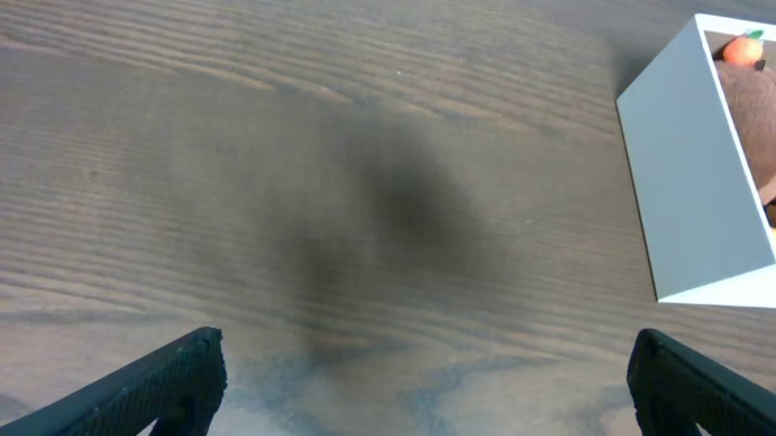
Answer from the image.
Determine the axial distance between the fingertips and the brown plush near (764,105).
21 cm
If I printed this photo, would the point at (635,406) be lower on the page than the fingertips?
yes
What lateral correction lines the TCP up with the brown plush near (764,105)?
right: 23 cm
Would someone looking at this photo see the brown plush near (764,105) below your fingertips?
no
